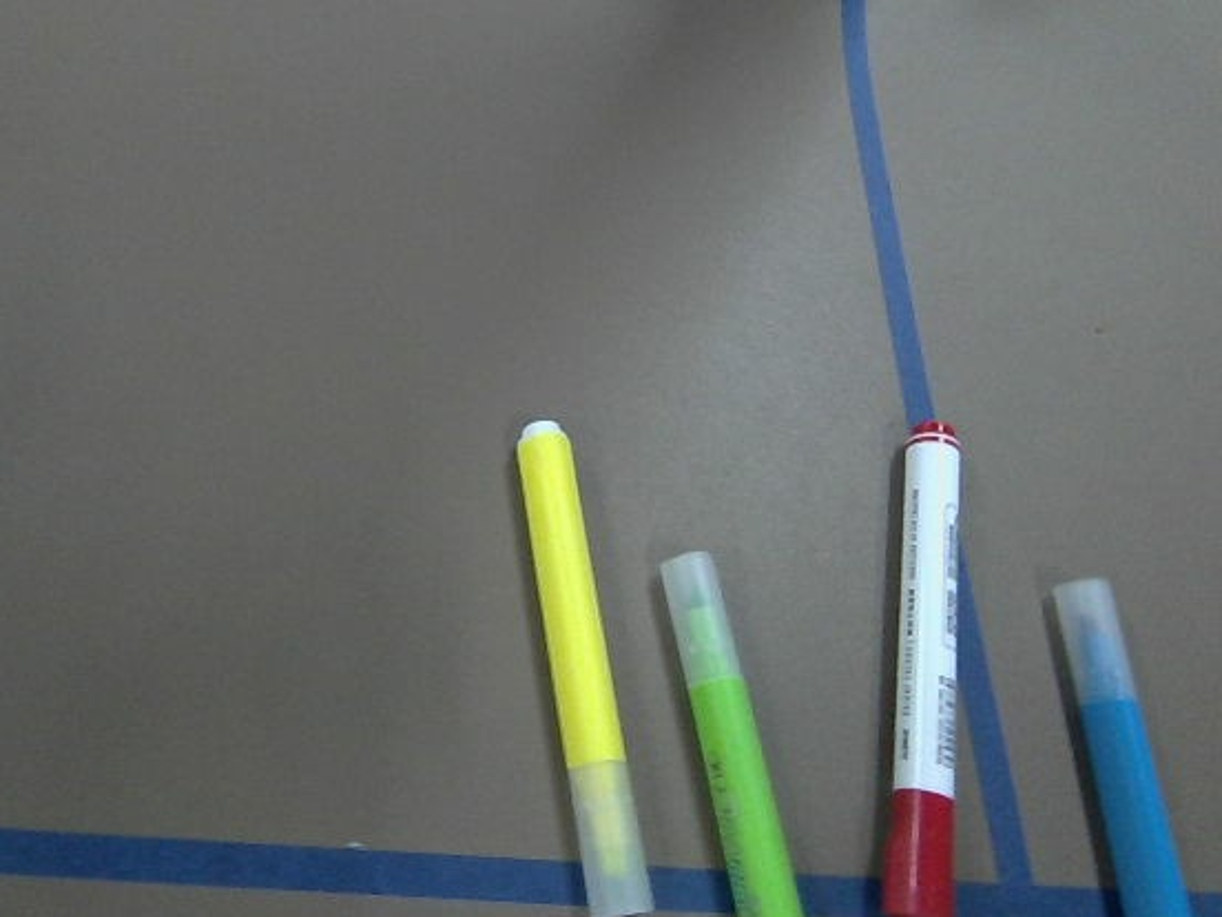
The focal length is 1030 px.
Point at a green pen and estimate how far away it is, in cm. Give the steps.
Location: (742, 798)
Edges: (700, 746), (759, 733)
Size in the image = sqrt((759 - 700)**2 + (746 - 733)**2) = 60 px
Real size ~ 1.6 cm
Depth = focal length * real size / size in the image = 1030 * 1.6 / 60 = 27.5 cm
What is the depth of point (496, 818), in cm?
28.9
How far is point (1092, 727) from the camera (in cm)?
30.3
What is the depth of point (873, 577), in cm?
32.7
